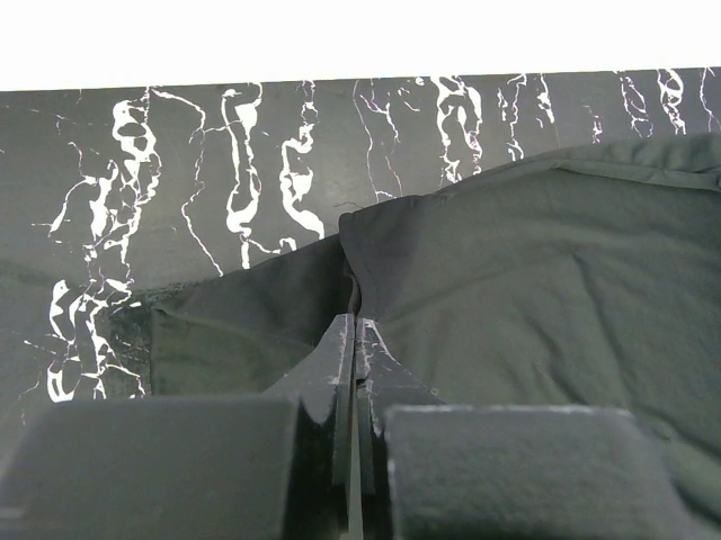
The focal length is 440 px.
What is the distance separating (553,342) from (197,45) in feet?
1.132

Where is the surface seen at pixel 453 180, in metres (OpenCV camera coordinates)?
(0.069, -0.071, 0.334)

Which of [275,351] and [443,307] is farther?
[443,307]

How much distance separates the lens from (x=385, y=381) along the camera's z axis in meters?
0.090

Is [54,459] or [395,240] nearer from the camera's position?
[54,459]

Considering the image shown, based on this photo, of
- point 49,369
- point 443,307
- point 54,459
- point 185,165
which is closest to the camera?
point 54,459

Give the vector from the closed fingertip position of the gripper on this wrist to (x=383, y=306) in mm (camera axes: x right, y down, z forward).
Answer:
(17, 4, 162)

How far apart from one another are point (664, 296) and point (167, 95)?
0.430 m

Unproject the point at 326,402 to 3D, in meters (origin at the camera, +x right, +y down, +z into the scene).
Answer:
(-0.006, 0.023, 0.077)

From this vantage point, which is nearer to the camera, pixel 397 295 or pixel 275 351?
pixel 275 351

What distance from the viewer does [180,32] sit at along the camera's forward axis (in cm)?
30.3

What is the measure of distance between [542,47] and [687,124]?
6.03 inches

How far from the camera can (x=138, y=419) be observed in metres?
0.033

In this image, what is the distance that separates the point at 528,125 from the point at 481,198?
0.245 ft

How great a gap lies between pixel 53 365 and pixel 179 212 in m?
0.120

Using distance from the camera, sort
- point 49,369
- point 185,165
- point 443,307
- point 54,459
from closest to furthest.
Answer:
point 54,459 < point 49,369 < point 185,165 < point 443,307

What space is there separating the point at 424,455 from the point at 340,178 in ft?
0.976

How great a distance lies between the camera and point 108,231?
11.00 inches

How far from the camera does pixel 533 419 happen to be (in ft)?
0.108

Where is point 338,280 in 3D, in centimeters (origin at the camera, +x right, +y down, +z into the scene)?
(-1.6, 0.5, 30.4)

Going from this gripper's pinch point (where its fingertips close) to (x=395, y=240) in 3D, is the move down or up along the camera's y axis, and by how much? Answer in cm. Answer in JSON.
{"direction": "up", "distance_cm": 4.4}

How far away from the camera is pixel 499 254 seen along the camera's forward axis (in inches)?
13.66

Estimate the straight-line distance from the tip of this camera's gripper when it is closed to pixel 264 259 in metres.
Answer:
0.164

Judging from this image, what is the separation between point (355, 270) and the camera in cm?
30.2

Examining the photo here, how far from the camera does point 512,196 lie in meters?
0.357

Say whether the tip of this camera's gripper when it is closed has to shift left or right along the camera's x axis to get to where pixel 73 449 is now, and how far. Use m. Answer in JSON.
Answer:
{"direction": "left", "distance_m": 0.019}

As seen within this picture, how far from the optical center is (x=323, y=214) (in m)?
0.310
